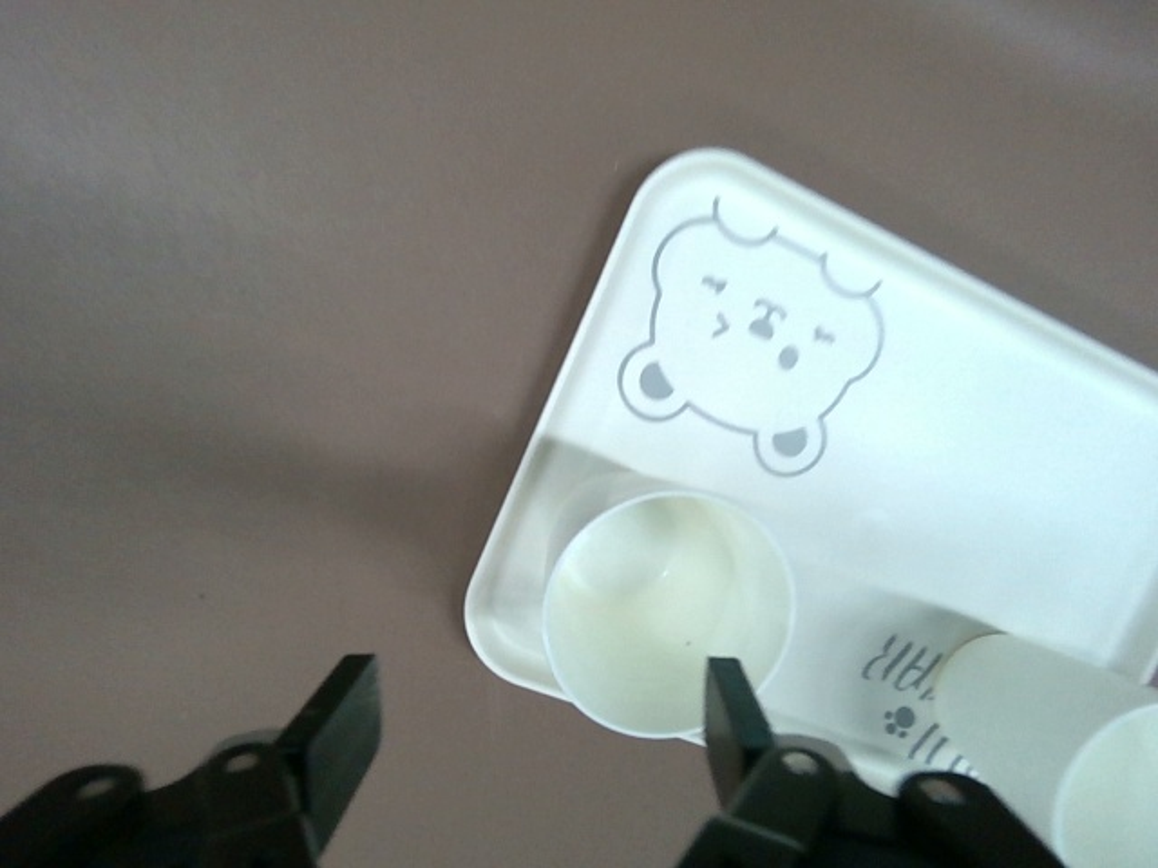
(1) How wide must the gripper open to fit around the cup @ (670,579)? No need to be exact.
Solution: 0.09 metres
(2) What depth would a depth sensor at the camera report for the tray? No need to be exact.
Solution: 0.30 metres
